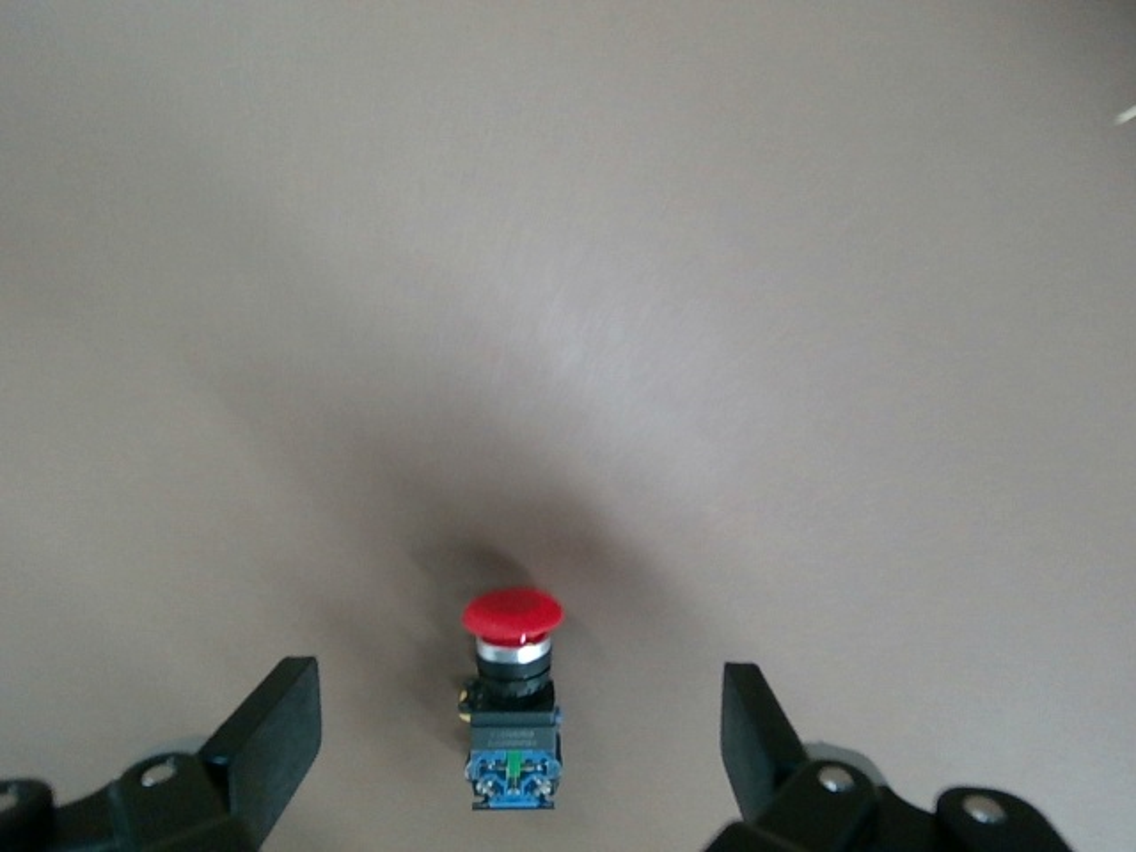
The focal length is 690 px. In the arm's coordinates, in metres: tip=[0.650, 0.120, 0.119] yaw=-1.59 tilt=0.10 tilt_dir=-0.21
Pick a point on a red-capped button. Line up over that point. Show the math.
Red-capped button: pixel (510, 616)
Going straight down, the gripper lands at: (538, 569)
Error right in the image ≈ -0.010 m
Error up in the image ≈ -0.011 m
Image right, in the arm's axes = (cos(yaw), sin(yaw)) = (cos(-1.59), sin(-1.59)) = (-0.019, -1.000)
Image up, in the arm's axes = (-sin(yaw), cos(yaw)) = (1.000, -0.019)
Move = error right · image right + error up · image up = -0.010 · (-0.019, -1.000) + (-0.011) · (1.000, -0.019) = (-0.011, 0.010) m
New position = tip + move = (0.650, 0.120) + (-0.011, 0.010) = (0.639, 0.130) m
Distance to move = √((-0.011)² + 0.010²) = 0.015 m
Lined up before the move (within 0.02 m)? 0.015 < 0.02, so yes
